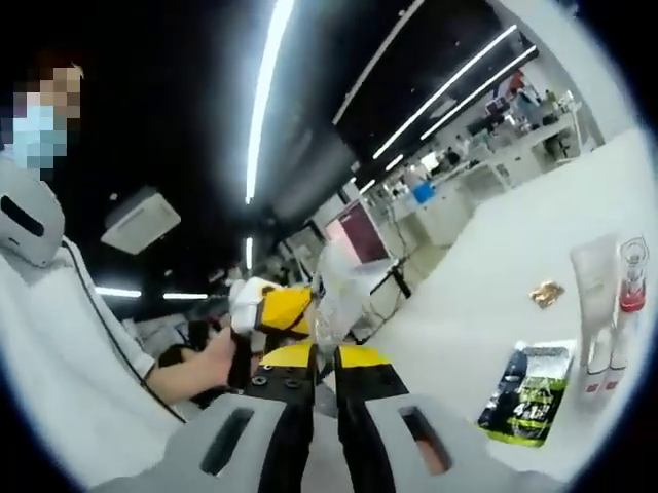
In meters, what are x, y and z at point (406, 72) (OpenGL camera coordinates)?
(1.385, 2.990, -2.620)

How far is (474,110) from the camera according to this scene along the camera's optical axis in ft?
9.396

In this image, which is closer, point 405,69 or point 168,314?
point 405,69

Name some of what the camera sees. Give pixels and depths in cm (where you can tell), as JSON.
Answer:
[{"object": "white table", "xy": [482, 308], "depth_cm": 37.5}, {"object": "white tube", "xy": [594, 298]}, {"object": "clear plastic wrapper", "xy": [334, 279]}, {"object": "small gold packet", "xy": [547, 294]}, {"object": "red-capped bottle", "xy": [629, 298]}]

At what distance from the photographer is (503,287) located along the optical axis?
1.224 feet

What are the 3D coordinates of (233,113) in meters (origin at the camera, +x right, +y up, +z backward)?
(-1.005, 1.478, -1.915)

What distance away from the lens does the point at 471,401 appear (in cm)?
20.4

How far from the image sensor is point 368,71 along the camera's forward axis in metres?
2.200

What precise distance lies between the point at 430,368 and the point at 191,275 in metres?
5.439

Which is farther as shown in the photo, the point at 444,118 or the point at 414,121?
the point at 414,121

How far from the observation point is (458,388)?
24.6 centimetres

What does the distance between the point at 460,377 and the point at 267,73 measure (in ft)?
7.397

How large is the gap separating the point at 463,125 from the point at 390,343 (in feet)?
15.175

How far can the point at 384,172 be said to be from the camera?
4962 mm

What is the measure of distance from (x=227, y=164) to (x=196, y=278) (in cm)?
327.9

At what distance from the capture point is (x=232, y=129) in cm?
212.8

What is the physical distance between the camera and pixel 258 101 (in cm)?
169.3
